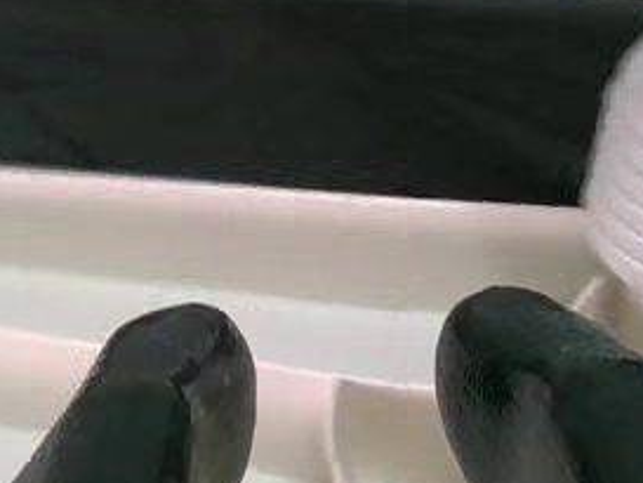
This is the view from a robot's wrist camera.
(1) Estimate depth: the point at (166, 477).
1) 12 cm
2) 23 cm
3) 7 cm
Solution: 3
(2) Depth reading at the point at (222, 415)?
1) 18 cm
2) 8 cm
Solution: 2
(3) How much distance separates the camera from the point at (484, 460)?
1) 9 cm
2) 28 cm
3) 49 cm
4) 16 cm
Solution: 1
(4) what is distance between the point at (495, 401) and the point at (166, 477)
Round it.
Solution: 3 cm.
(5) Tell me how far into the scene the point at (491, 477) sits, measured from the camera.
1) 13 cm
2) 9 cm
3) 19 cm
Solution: 2
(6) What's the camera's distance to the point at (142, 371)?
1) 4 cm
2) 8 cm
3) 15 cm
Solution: 2
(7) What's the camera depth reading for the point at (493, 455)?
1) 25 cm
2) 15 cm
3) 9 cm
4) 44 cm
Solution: 3
